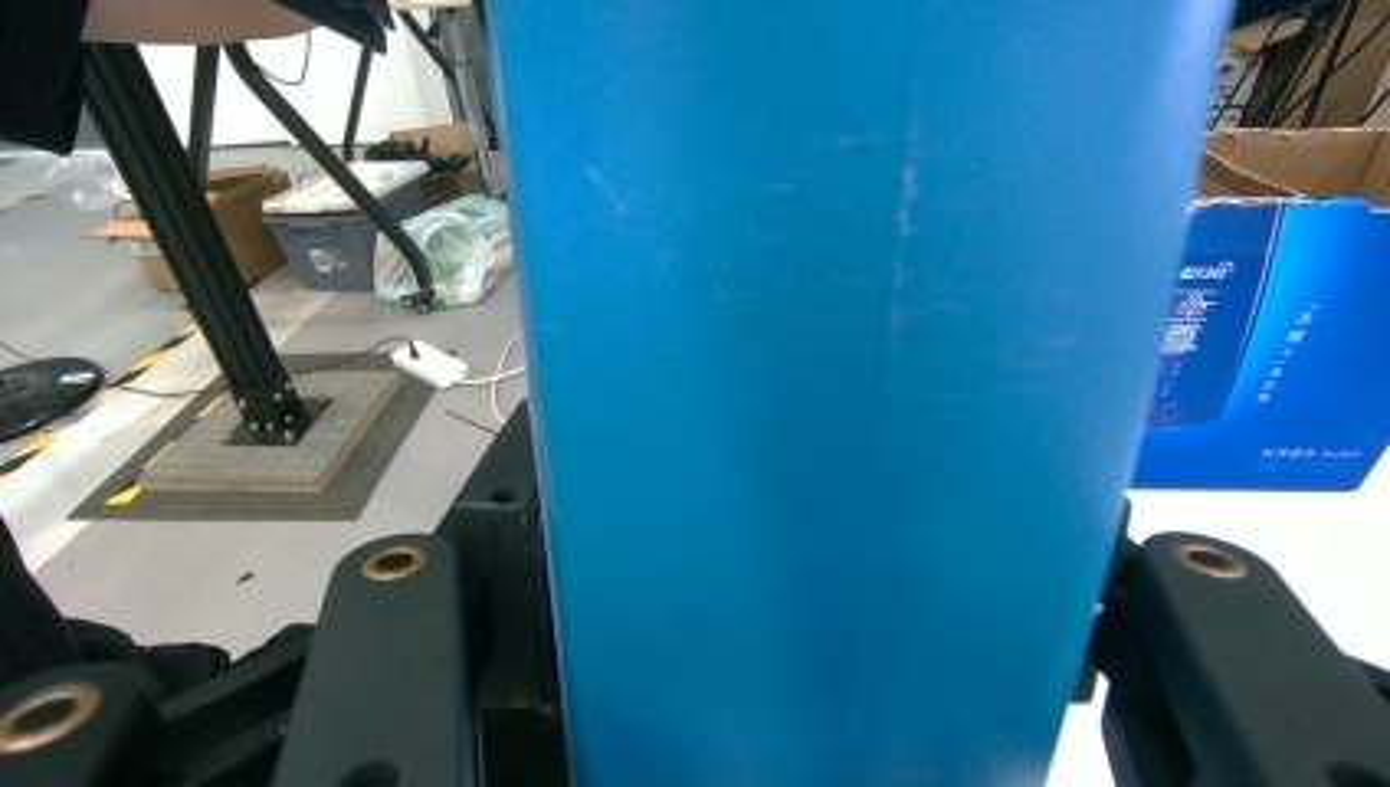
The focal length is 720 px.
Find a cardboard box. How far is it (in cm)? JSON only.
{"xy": [1270, 385], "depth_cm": 34.1}
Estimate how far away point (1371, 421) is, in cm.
34.9
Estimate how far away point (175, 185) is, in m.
1.29
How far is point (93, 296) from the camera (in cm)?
244.1
